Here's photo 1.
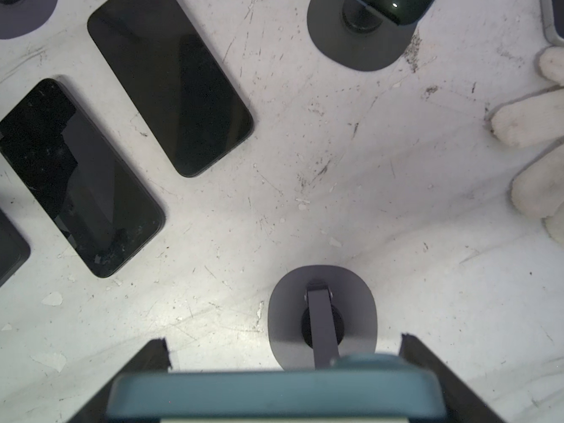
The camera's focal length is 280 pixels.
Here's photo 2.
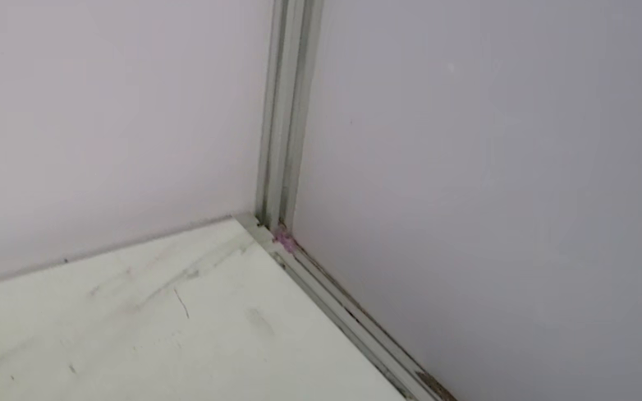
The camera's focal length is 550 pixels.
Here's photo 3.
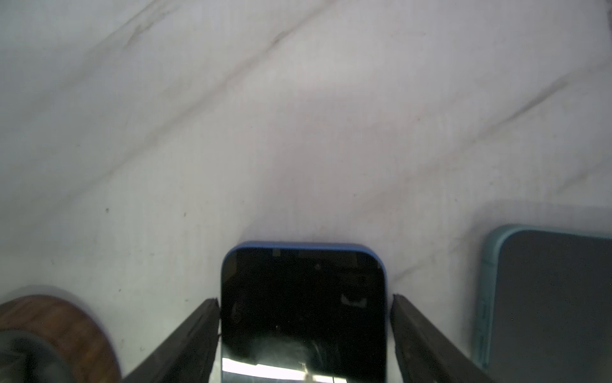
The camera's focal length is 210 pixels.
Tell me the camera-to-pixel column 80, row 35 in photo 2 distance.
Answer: Depth: 43.2 cm.
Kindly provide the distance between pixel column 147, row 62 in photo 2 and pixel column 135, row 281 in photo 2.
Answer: I'd say 18.3 cm.
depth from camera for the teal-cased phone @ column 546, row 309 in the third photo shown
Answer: Somewhere near 8.6 cm.
